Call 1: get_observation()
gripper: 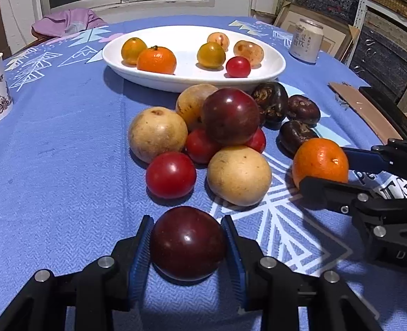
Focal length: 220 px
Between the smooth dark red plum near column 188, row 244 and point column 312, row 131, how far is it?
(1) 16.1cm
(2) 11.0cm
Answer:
1
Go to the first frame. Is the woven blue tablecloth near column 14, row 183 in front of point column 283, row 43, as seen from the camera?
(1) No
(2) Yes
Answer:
2
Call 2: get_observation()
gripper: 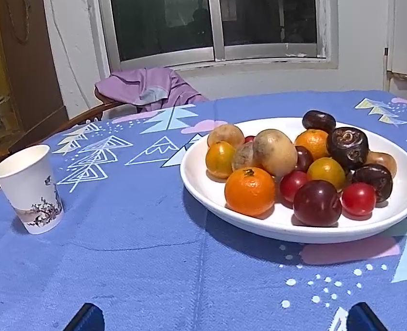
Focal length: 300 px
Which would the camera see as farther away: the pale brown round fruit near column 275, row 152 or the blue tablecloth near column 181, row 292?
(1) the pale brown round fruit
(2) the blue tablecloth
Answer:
1
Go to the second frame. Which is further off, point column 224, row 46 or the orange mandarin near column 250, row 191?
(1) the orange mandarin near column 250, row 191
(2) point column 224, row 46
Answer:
2
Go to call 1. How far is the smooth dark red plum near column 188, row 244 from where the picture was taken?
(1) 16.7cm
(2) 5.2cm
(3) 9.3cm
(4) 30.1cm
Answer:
3
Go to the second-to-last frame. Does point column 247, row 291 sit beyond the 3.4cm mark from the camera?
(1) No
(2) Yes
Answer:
2
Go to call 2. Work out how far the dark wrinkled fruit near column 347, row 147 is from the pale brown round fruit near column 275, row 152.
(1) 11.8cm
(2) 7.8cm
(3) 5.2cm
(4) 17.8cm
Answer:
2
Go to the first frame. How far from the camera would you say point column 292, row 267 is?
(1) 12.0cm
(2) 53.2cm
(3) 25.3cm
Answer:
1
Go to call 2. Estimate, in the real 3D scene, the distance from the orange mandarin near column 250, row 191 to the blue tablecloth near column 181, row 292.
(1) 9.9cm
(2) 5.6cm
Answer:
1
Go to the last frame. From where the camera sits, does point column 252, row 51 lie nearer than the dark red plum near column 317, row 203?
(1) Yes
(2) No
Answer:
2
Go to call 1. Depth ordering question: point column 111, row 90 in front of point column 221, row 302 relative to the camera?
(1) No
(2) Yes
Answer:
1
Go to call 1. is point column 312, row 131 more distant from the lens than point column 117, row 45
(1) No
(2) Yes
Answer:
1
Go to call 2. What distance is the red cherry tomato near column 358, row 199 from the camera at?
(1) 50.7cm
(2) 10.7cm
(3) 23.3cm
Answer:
3
